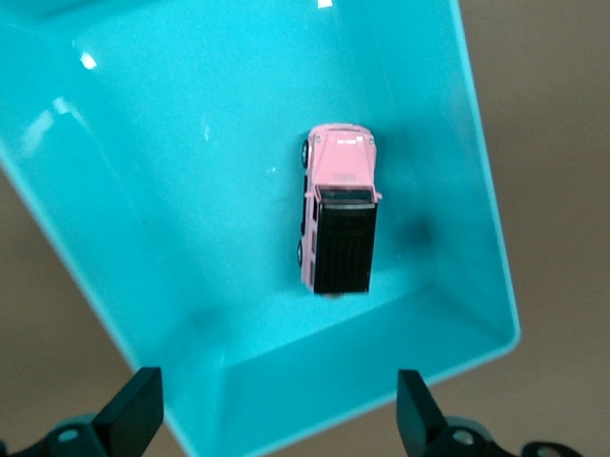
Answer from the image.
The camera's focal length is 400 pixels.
Question: What is the distance between the camera and the point at 462,349?
Answer: The camera is 288 mm from the point at 462,349.

Question: Please tell me whether the pink jeep toy at 338,208 or the point at 68,429 is farther from the camera.
Answer: The more distant is the pink jeep toy at 338,208.

Question: Tell me whether the point at 241,57 is closer to the camera than the point at 554,222. (Y/N)
Answer: Y

Question: How far does the teal bin at 183,190 lie from the point of view of this shot?
Answer: Somewhere near 305 mm.

